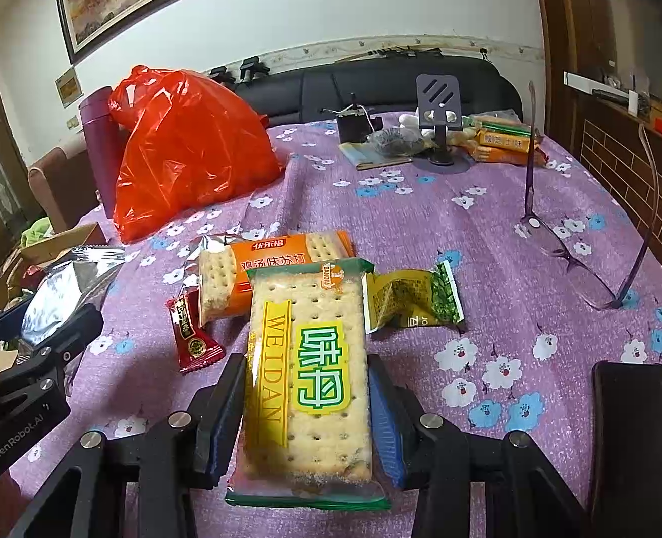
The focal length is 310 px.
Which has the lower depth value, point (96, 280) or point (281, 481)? point (281, 481)
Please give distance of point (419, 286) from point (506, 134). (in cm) 31.5 cm
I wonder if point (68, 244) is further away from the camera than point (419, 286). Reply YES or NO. YES
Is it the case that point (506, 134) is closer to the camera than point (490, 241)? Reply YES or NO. NO
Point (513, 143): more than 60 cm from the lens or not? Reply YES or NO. NO
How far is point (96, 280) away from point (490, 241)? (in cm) 29.9 cm
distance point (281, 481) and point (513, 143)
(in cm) 44.3 cm
